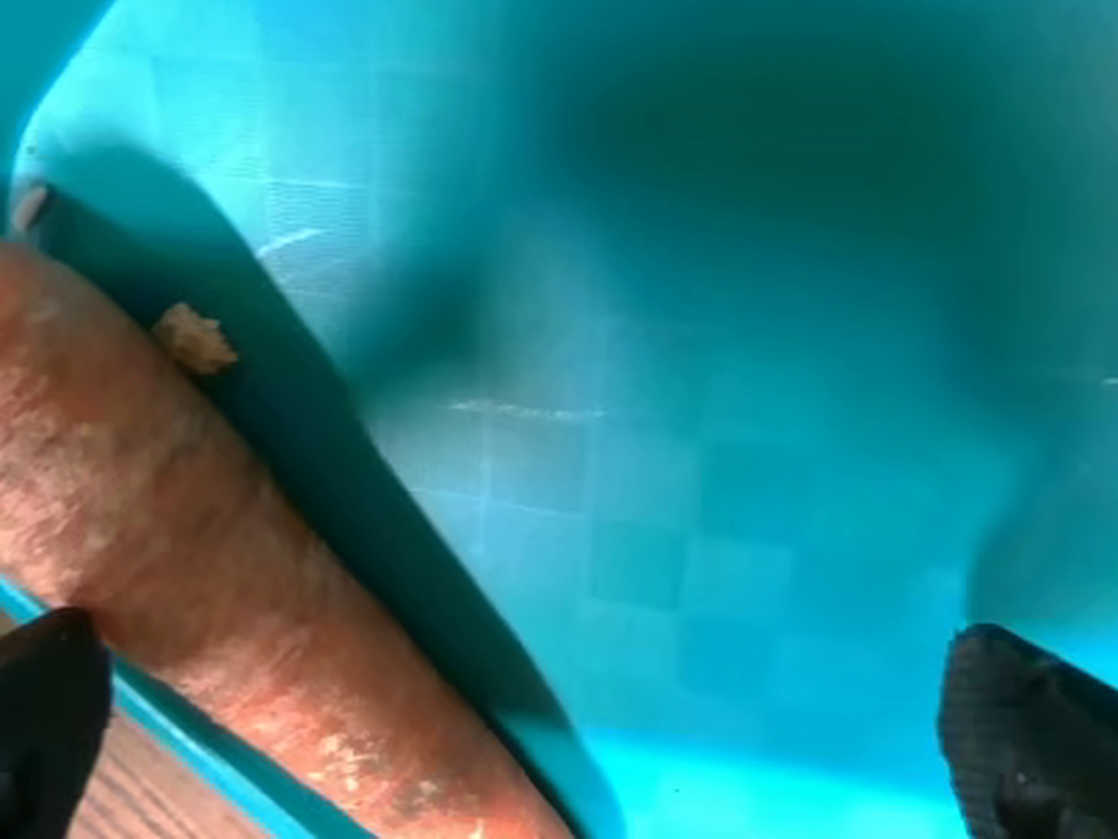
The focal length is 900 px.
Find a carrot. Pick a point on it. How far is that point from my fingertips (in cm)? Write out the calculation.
Where the fingertips would meet: at (518, 661), depth ≈ 9.5 cm
Carrot: at (1, 396), depth ≈ 9.1 cm
Forward = object depth − fingertip depth = 9.1 − 9.5 = -0.4 cm
Right of the fingertips ≈ -5.3 cm
Down from the fingertips ≈ -2.8 cm
Straight-line distance = √(forward² + right² + down²) = √((-0.4)² + (-5.3)² + (-2.8)²) = 6.0 cm
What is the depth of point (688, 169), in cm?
8.9
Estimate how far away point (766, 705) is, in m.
0.12
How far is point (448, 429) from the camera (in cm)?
10.6
